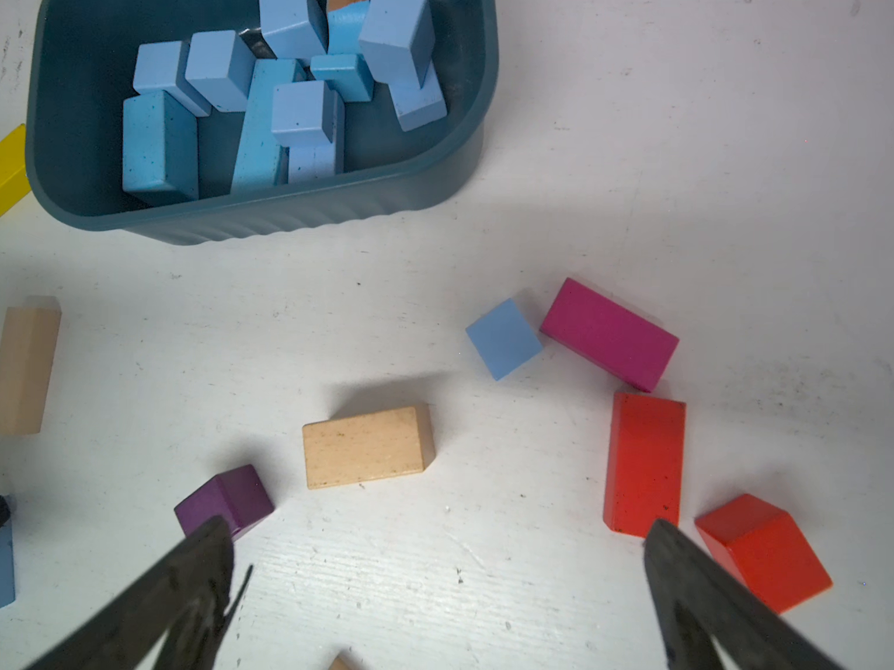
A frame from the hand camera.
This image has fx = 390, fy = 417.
The red block at (758, 544) should sit in the middle of the final image. Adding canvas is not allowed, only trimming: which side, right or left?
[A] right
[B] left

[B]

To keep a tool well away from the red block at (758, 544), on which side of the pink block at (602, 330) should it wait, left or right in the image?
[A] left
[B] right

[A]

What sign is the dark teal bin at (104, 11)'s horizontal offset from centre if leftward counts as positive, positive or negative?
[A] negative
[B] positive

[B]

Taking the top-left corner as the origin, which would have the minimum y pixel coordinate, the pink block at (602, 330) or the red block at (758, 544)?
[A] the red block
[B] the pink block

[B]

